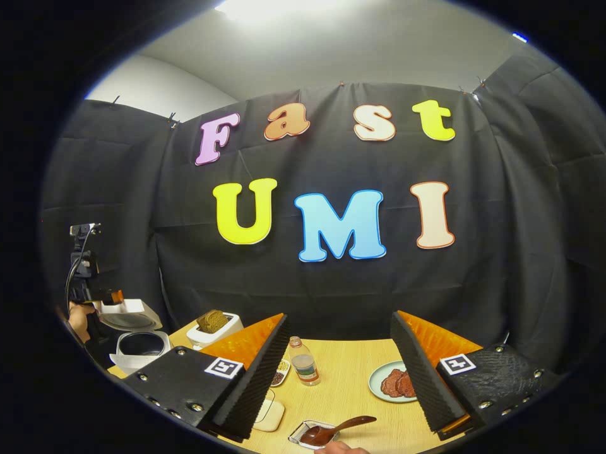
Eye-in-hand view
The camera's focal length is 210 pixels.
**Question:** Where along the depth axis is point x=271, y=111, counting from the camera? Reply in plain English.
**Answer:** Close to 876 mm.

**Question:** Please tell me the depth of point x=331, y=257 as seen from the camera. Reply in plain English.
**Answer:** Close to 763 mm.

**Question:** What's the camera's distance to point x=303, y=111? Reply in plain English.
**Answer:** Looks like 834 mm.

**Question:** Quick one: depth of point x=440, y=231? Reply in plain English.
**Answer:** 643 mm.

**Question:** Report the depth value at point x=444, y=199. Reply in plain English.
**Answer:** I'd say 642 mm.

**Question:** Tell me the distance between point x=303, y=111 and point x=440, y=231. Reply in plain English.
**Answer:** Looks like 864 mm.

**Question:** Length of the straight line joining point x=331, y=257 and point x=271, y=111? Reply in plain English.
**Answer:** ~857 mm

